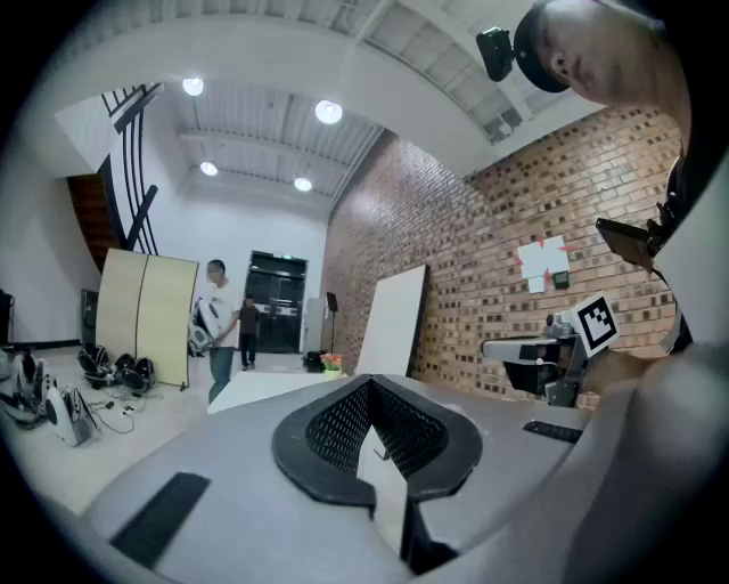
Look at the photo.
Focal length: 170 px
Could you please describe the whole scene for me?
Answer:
The view is of a bright, high-ceilinged room with white walls on one side and a brick wall on the other. Large pale panels stand upright, some equipment with cables rests on the floor to the left, and people stand in the background. A person wearing a cap with a device attached leans in at the upper right.
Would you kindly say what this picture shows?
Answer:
It is a fisheye view from a gripper inside a large indoor room, with a person close by on the right and other people in the background.
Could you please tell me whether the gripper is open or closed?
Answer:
It looks open.
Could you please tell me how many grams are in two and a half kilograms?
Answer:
There are 2,500 grams in two and a half kilograms.
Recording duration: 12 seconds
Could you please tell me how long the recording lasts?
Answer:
12 seconds
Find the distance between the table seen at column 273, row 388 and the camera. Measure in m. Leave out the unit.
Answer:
0.86
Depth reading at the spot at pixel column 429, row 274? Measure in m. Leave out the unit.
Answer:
1.65
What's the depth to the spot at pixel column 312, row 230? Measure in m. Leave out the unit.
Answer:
6.25
